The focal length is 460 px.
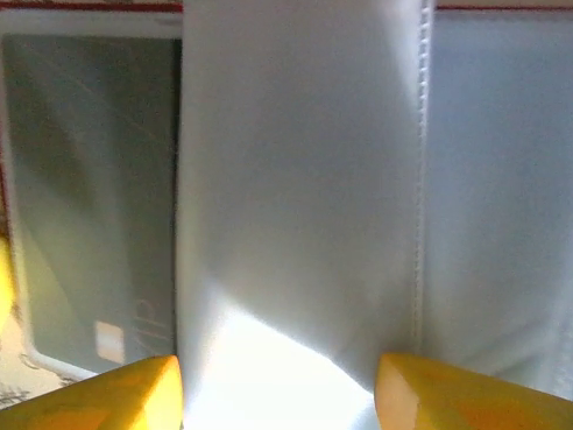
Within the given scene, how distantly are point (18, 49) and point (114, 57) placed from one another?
1.17 inches

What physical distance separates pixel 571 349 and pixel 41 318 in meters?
0.127

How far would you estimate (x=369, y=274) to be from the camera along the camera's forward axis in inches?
3.44

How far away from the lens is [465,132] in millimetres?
78

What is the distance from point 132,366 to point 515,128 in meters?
0.080

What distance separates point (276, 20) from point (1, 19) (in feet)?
0.251

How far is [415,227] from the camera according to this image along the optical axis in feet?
0.275

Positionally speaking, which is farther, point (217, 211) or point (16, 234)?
point (16, 234)

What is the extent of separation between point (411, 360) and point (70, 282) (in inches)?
3.43

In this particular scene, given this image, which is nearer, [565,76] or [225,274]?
[565,76]

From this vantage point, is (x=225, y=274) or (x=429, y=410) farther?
(x=225, y=274)

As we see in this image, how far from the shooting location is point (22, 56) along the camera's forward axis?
0.352 ft

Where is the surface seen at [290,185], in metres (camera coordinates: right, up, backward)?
(0.001, 0.006, -0.086)

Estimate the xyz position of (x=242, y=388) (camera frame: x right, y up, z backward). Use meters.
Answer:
(-0.010, -0.038, -0.100)

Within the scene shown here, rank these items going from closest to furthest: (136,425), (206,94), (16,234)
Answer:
(136,425) < (206,94) < (16,234)

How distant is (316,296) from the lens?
0.090 metres

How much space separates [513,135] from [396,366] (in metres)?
0.045

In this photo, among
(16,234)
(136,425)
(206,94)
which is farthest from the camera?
(16,234)

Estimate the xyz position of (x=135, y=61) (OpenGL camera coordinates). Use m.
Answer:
(-0.033, 0.033, -0.096)

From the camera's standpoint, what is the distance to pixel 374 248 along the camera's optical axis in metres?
0.086

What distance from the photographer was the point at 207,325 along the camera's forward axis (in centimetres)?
9.9

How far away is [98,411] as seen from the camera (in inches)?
2.76

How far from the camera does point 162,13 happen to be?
0.315 feet
